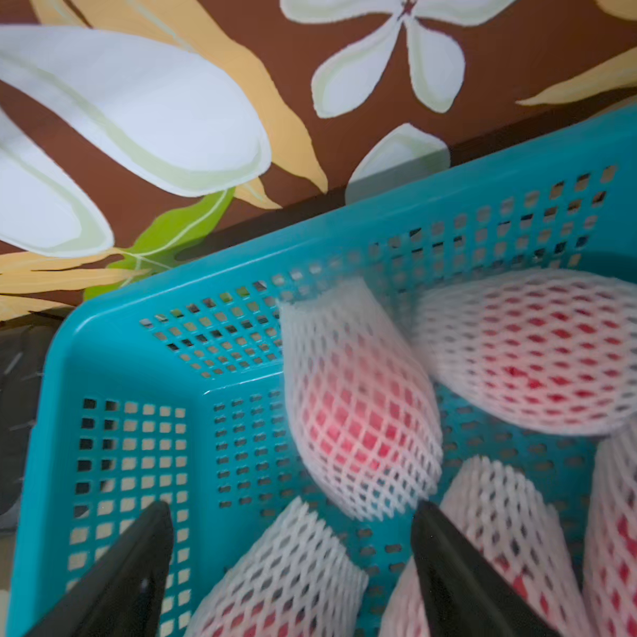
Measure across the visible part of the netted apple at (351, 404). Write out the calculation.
True size ~ 7.6 cm
Opposite edges: (289, 428), (428, 375)
Size in the image = sqrt((428 - 289)**2 + (428 - 375)**2) = 149 px
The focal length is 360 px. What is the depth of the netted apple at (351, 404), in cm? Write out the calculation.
Depth = focal length * true size / size in the image = 360 * 7.6 / 149 = 18.4 cm
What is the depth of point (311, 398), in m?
0.18
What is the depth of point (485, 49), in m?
0.16
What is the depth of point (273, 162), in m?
0.20
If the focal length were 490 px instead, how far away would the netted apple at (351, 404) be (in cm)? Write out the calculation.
Depth = focal length * true size / size in the image = 490 * 7.6 / 149 = 25.0 cm
